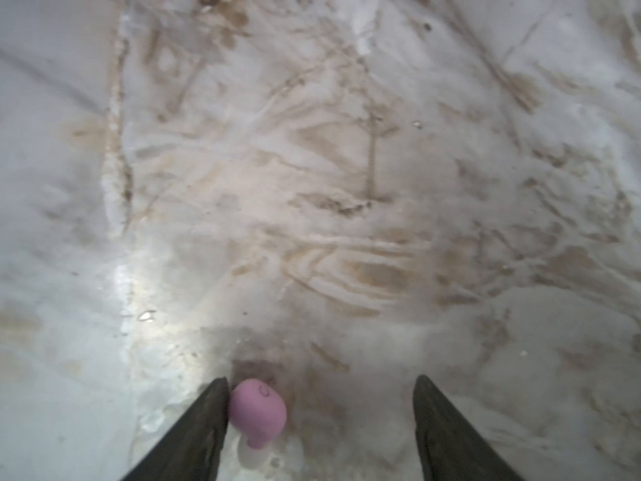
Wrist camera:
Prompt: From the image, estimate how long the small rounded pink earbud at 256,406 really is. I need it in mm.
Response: 31 mm

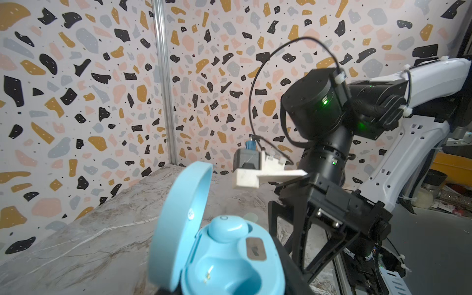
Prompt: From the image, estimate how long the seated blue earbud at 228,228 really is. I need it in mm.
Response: 20 mm

